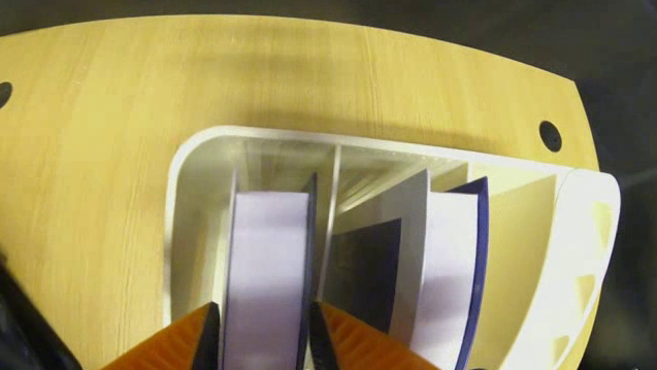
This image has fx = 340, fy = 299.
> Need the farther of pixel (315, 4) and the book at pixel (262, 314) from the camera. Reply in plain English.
Pixel (315, 4) is deeper.
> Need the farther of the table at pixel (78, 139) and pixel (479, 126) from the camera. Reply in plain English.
Pixel (479, 126) is deeper.
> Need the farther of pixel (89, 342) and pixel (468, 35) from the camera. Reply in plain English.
Pixel (468, 35) is deeper.
